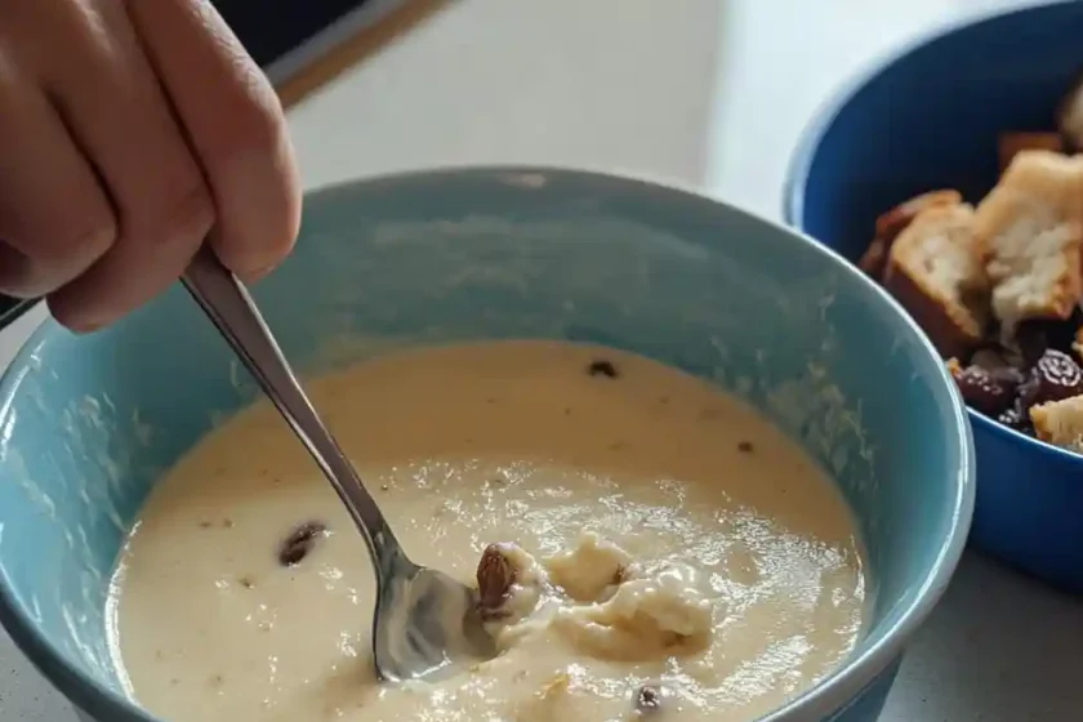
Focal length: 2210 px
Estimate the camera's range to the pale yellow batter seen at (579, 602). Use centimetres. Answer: ~49 centimetres.
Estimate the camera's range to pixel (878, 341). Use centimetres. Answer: ~51 centimetres.
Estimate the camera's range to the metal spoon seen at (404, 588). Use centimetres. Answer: ~49 centimetres.
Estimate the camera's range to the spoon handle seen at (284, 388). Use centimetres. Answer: ~47 centimetres.
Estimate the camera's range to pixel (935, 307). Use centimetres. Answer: ~58 centimetres.
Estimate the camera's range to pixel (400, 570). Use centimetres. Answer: ~49 centimetres.
